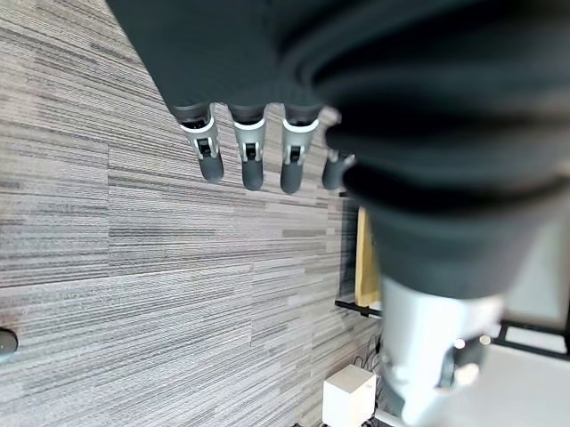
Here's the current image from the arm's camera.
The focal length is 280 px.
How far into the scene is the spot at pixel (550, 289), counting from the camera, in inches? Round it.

40

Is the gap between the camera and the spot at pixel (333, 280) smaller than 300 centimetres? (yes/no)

yes

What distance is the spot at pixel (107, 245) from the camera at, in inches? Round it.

23

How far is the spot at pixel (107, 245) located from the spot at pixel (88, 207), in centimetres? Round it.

9

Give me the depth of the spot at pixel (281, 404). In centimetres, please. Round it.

105

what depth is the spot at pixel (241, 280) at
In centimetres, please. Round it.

87

